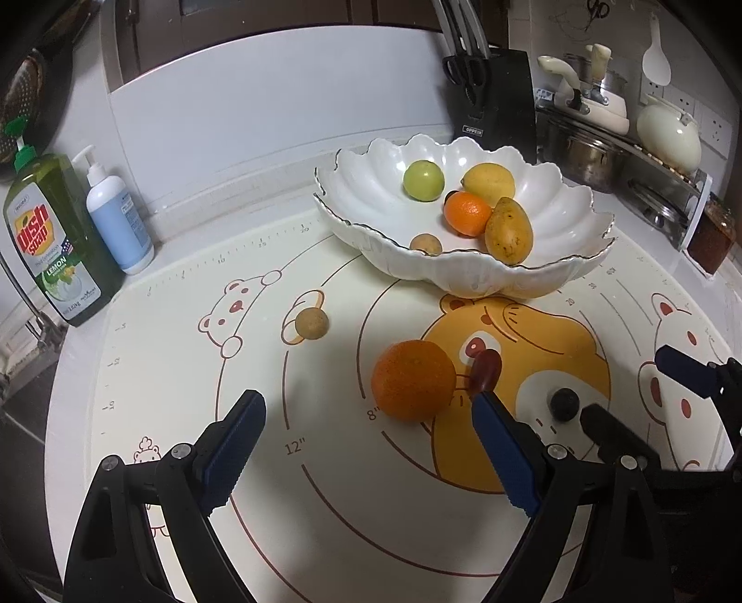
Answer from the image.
Query: To reach the dark red oblong fruit at <485, 371>, which vertical direction in the picture must the black knife block at <506, 122> travel?
Result: Down.
Query: Moving the dark red oblong fruit at <485, 371> horizontally to reach the small brown round fruit at <313, 323>: right or left?
Result: Left.
Query: Image-space vertical direction needed to move the small brown round fruit at <313, 323> onto the black knife block at <506, 122>: up or down?
Result: Up.
